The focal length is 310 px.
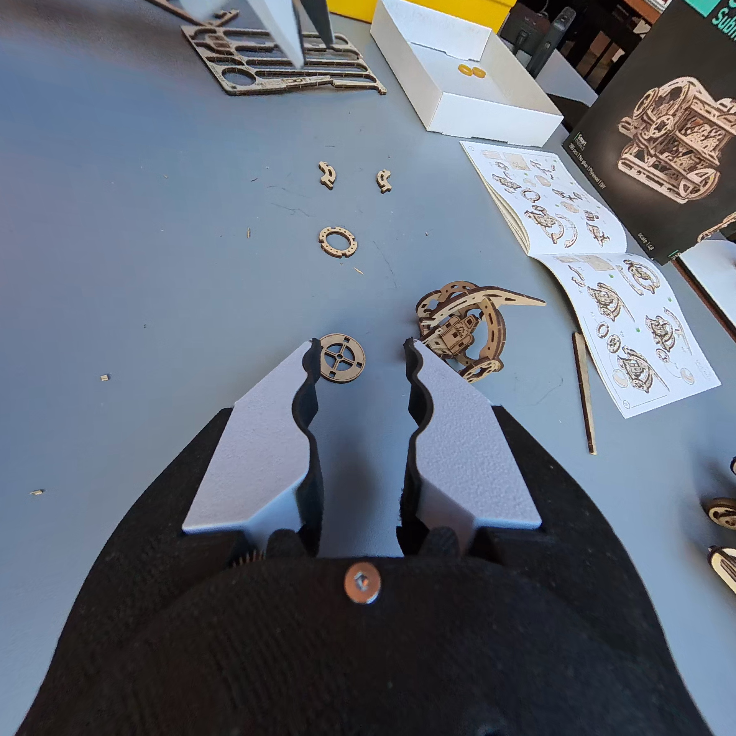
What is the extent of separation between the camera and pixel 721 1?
0.257 metres

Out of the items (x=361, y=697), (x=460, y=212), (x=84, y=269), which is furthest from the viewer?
(x=460, y=212)

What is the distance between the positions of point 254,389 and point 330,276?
119 mm

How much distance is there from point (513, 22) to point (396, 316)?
64.1 cm

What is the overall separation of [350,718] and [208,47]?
0.411 metres

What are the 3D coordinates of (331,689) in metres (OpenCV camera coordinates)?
(-0.005, 0.041, 0.040)

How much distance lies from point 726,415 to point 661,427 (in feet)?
0.282

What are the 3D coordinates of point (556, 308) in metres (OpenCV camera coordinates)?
(0.154, -0.048, 0.252)

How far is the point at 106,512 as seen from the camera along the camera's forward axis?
0.388ft

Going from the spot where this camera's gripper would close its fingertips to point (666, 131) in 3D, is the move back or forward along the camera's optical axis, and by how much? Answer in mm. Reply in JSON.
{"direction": "forward", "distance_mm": 148}

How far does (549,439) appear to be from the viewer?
0.637ft

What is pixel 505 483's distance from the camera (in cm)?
7.1

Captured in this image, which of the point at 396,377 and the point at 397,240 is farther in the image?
the point at 397,240

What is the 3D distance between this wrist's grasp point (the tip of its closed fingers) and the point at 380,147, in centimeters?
22.1

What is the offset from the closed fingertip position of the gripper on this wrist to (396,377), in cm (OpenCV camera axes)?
(1.9, 1.9, 2.8)

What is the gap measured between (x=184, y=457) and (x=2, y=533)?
9.5cm

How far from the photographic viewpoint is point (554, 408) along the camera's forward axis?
0.676ft

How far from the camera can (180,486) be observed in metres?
0.070

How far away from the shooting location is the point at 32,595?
10.4cm

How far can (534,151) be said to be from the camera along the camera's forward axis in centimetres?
35.8

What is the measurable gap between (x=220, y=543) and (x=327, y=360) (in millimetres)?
120

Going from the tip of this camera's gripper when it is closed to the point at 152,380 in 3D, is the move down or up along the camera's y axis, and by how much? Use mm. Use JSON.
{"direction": "down", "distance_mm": 19}

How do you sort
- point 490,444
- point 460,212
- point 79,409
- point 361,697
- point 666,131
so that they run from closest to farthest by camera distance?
point 361,697 → point 490,444 → point 79,409 → point 460,212 → point 666,131

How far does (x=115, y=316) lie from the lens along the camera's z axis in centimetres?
15.0

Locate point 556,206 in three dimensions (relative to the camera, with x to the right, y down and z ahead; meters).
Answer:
(0.185, -0.158, 0.303)

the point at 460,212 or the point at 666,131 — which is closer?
the point at 460,212

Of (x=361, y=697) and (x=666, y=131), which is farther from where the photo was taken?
(x=666, y=131)
